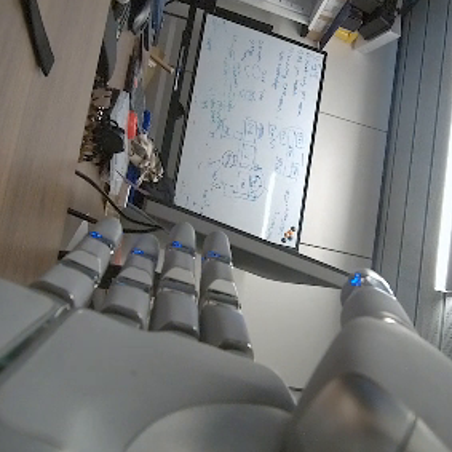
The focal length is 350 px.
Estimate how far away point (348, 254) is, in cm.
240.3
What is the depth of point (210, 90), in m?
2.036
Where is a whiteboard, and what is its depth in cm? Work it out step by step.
Position in the image: (249, 126)
Opposite edges: (188, 119), (312, 141)
Apparent size = √((312 - 188)² + (141 - 119)²) = 126 px
Actual size ≈ 75.0 cm
Depth = focal length · actual size / apparent size = 350 · 75.0 / 126 = 208.3 cm
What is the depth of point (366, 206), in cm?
245.6
